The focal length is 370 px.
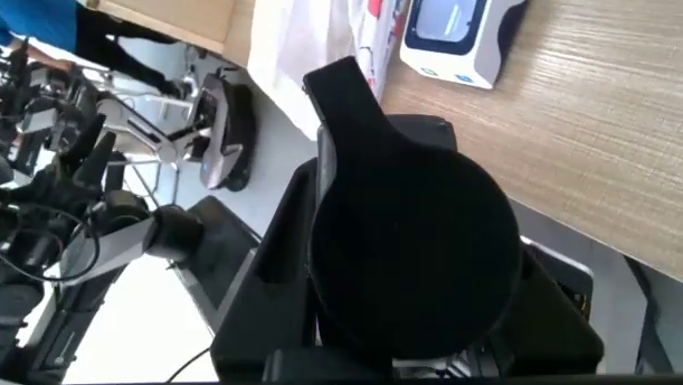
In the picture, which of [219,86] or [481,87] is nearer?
[481,87]

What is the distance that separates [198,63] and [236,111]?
96.0 cm

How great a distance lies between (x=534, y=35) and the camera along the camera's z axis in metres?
0.340

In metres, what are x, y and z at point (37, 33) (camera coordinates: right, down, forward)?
(-1.809, -0.949, 2.148)

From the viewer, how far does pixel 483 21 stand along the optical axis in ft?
1.032

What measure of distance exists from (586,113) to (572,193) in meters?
0.069

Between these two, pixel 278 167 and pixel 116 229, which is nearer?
pixel 116 229

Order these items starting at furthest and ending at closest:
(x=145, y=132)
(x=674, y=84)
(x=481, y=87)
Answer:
(x=145, y=132) > (x=481, y=87) > (x=674, y=84)

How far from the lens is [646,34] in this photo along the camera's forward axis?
0.920 ft

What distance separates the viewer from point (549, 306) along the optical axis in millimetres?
78

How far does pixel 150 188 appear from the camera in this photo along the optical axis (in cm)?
342.7

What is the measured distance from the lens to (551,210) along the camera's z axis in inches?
12.63

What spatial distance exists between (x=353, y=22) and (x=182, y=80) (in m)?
2.717

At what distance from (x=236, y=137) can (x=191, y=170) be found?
3.440 feet

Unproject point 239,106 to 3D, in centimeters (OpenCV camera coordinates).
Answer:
(-55.9, -47.0, 199.1)

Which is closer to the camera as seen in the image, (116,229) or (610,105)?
(610,105)

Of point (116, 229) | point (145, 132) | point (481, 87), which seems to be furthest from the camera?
point (145, 132)

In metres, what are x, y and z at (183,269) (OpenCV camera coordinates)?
(-0.253, 0.123, 0.584)

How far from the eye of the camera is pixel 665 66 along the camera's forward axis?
0.271 meters

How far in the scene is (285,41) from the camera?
1.720 ft

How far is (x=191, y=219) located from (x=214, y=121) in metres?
1.576

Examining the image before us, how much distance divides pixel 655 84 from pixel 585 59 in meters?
0.057

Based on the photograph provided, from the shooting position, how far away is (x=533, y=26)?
1.122ft
